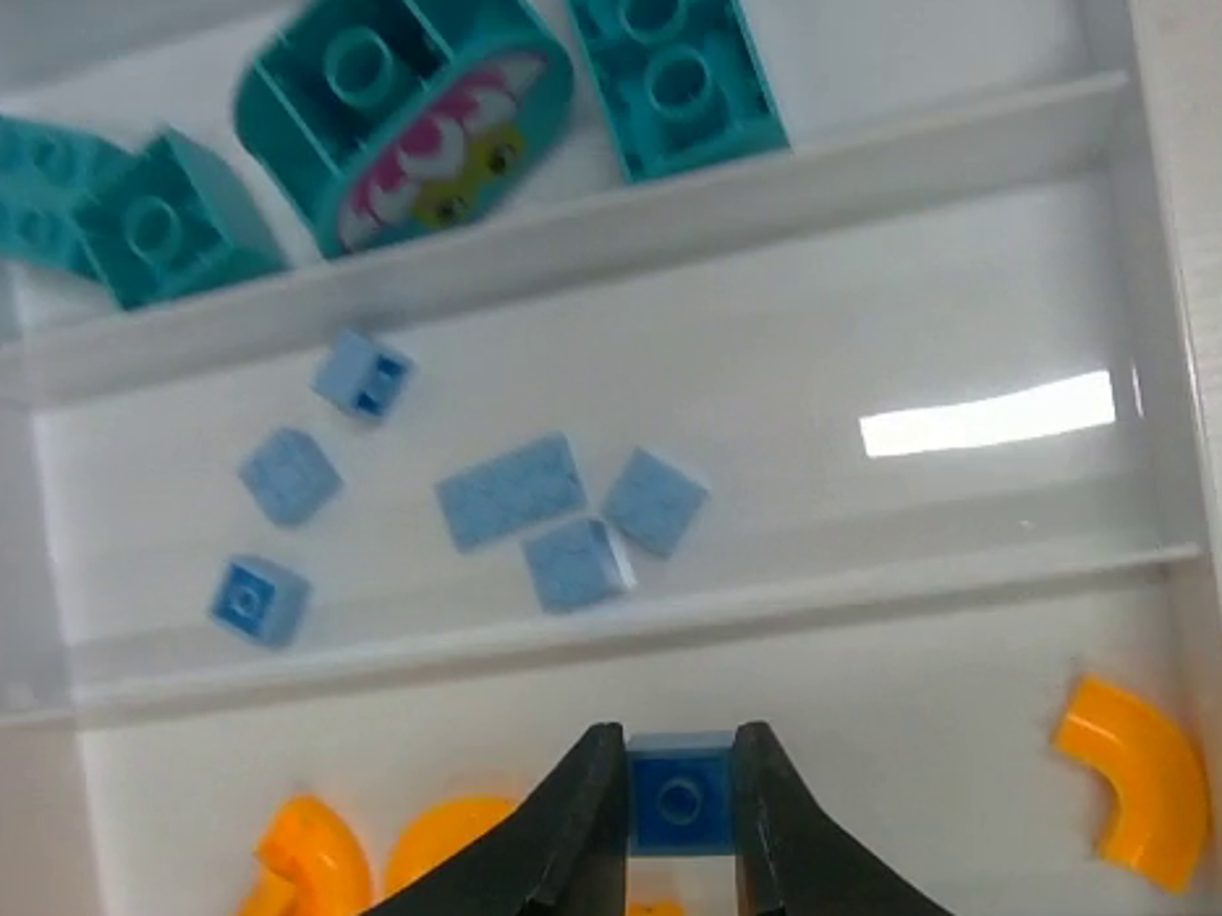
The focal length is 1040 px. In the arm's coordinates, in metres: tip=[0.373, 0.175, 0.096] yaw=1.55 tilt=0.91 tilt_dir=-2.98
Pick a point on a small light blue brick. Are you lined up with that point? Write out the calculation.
Small light blue brick: at (286, 475)
Where the gripper would land if lowered straight down: (683, 745)
Error right in the image ≈ -0.107 m
Error up in the image ≈ 0.053 m
Image right, in the arm's axes = (cos(yaw), sin(yaw)) = (cos(1.55), sin(1.55)) = (0.021, 1.000)
Image up, in the arm's axes = (-sin(yaw), cos(yaw)) = (-1.000, 0.021)
Move = error right × image right + error up × image up = -0.107 × (0.021, 1.000) + 0.053 × (-1.000, 0.021) = (-0.055, -0.106) m
New position = tip + move = (0.373, 0.175) + (-0.055, -0.106) = (0.318, 0.069) m
Distance to move = √((-0.055)² + (-0.106)²) = 0.119 m
Lined up (within 0.02 m)? 0.119 ≥ 0.02, so no
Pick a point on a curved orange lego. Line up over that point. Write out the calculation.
Curved orange lego: at (1113, 734)
Where the gripper would land if lowered straight down: (683, 745)
Error right in the image ≈ 0.066 m
Error up in the image ≈ -0.004 m
Image right, in the arm's axes = (cos(yaw), sin(yaw)) = (cos(1.55), sin(1.55)) = (0.021, 1.000)
Image up, in the arm's axes = (-sin(yaw), cos(yaw)) = (-1.000, 0.021)
Move = error right × image right + error up × image up = 0.066 × (0.021, 1.000) + (-0.004) × (-1.000, 0.021) = (0.005, 0.066) m
New position = tip + move = (0.373, 0.175) + (0.005, 0.066) = (0.378, 0.241) m
Distance to move = √(0.005² + 0.066²) = 0.066 m
Lined up before the move (within 0.02 m)? 0.066 ≥ 0.02, so no
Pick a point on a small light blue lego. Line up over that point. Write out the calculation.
Small light blue lego: at (532, 485)
Where the gripper would land if lowered straight down: (683, 745)
Error right in the image ≈ -0.052 m
Error up in the image ≈ 0.049 m
Image right, in the arm's axes = (cos(yaw), sin(yaw)) = (cos(1.55), sin(1.55)) = (0.021, 1.000)
Image up, in the arm's axes = (-sin(yaw), cos(yaw)) = (-1.000, 0.021)
Move = error right × image right + error up × image up = -0.052 × (0.021, 1.000) + 0.049 × (-1.000, 0.021) = (-0.050, -0.051) m
New position = tip + move = (0.373, 0.175) + (-0.050, -0.051) = (0.323, 0.124) m
Distance to move = √((-0.050)² + (-0.051)²) = 0.071 m
Lined up before the move (within 0.02 m)? 0.071 ≥ 0.02, so no
